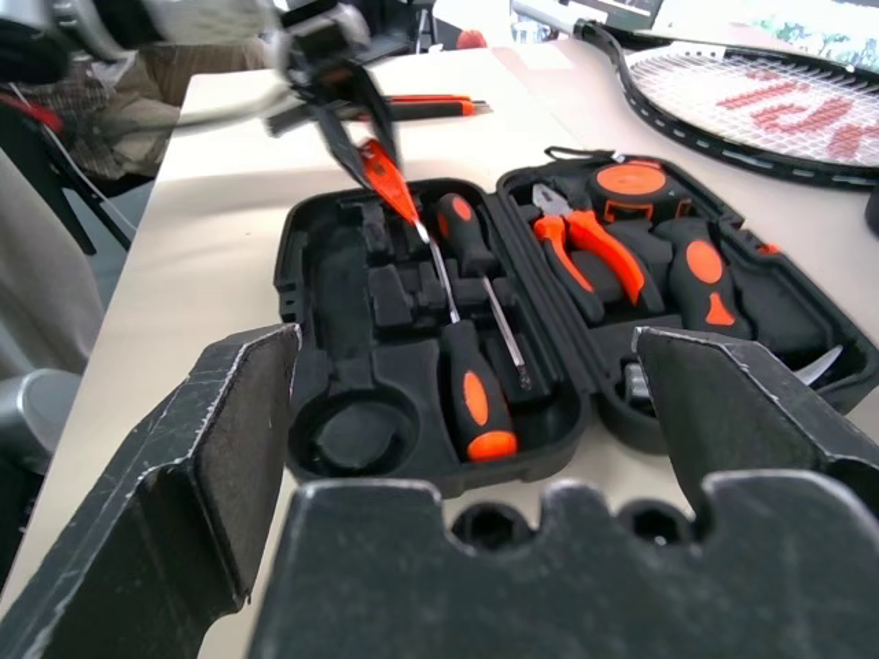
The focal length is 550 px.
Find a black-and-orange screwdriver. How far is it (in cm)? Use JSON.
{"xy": [701, 282], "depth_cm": 29.8}
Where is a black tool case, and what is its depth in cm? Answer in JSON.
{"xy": [355, 275], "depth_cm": 35.0}
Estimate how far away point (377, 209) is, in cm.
37.9
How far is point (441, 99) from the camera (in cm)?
56.5
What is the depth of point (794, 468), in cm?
6.1
